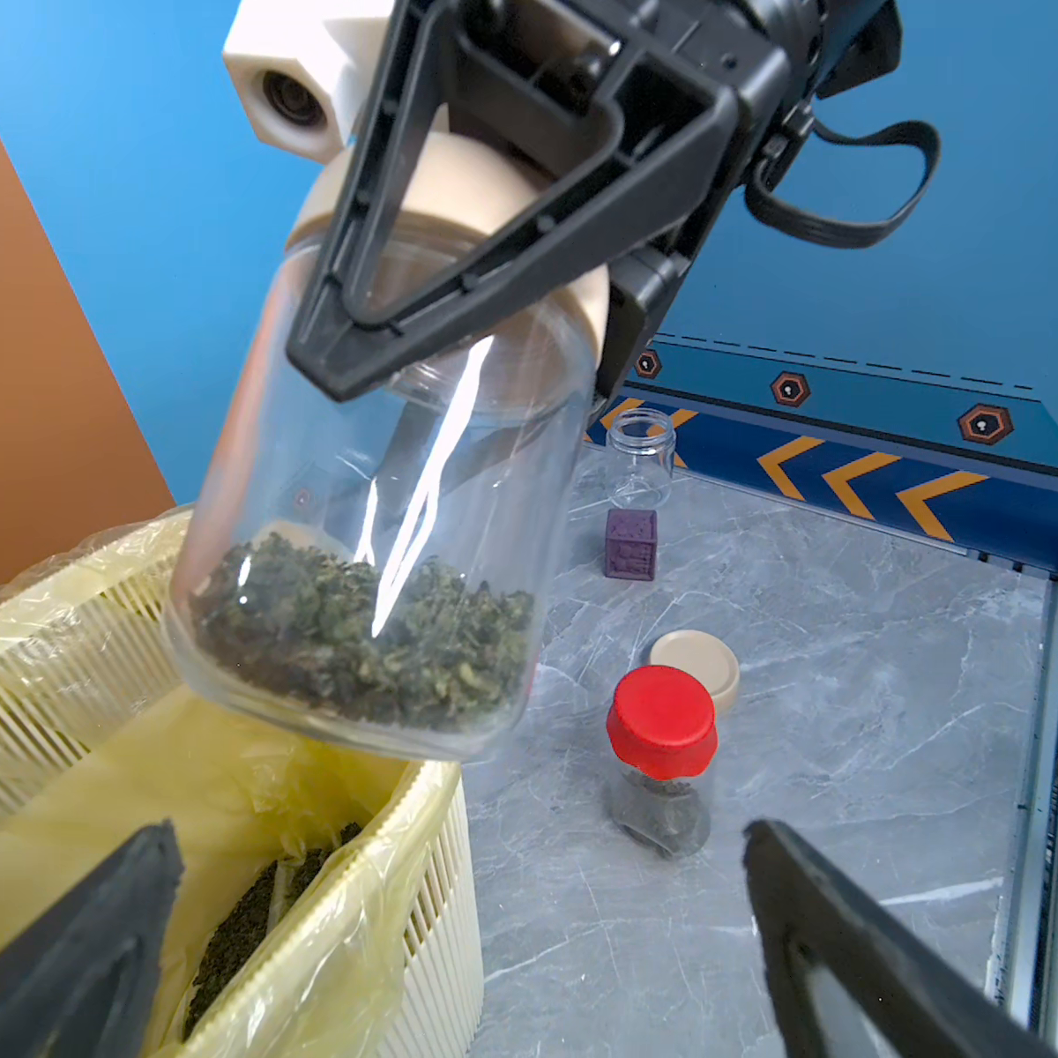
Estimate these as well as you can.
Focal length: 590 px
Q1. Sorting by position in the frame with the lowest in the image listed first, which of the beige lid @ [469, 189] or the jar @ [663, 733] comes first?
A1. The jar.

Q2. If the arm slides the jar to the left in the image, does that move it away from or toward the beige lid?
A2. Toward.

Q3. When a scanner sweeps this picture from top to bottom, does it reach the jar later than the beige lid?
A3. Yes.

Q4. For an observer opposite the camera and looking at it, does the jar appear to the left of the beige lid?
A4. Yes.

